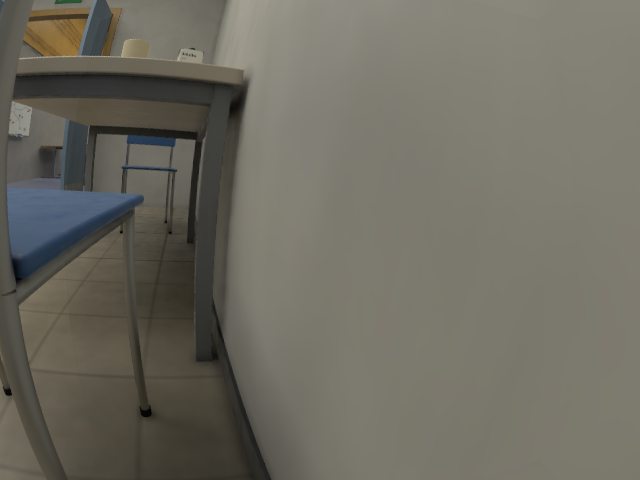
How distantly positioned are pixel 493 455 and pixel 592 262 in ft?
0.290

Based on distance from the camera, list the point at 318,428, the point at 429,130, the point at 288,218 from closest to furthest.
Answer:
the point at 429,130
the point at 318,428
the point at 288,218

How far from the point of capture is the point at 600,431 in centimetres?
6.4

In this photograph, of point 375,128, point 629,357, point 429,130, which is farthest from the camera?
point 375,128

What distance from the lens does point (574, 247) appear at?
3.37 inches

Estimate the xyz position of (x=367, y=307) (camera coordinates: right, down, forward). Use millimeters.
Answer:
(30, 43, 202)

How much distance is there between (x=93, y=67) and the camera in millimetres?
518

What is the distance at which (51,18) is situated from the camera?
7.082 feet

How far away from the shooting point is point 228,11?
2008 millimetres

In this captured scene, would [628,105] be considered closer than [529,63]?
Yes

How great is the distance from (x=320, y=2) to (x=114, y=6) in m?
3.847

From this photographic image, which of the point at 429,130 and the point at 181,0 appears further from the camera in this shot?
the point at 181,0

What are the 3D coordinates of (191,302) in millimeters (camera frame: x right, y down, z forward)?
(-488, 238, 1154)

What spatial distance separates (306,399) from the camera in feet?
0.937

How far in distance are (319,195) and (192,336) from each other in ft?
2.704

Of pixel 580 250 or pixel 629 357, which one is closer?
pixel 629 357

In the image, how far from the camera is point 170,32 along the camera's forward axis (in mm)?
2766

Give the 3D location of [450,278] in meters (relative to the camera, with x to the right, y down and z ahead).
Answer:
(0.060, 0.018, 0.140)

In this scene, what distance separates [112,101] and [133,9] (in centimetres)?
296.7

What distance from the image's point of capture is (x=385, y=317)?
0.604ft

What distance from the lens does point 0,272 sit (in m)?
0.124

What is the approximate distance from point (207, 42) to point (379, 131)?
3.696 m

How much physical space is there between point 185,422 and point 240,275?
34.5 centimetres
